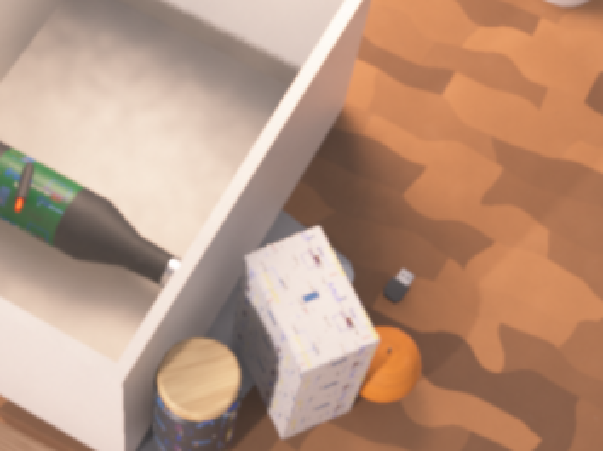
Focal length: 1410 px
Which is further into the scene, point column 346, row 247 or the box at column 302, row 331?
Answer:
point column 346, row 247
Can you tell me which is farther away, the jar at column 196, row 404 or point column 132, row 313?
Answer:
point column 132, row 313
Work out how far the box at column 302, row 331 is from the bottle at column 51, row 208. Report lengths in mm. No need to be exact. Don't use digits.
Answer:
two hundred seventy-three millimetres
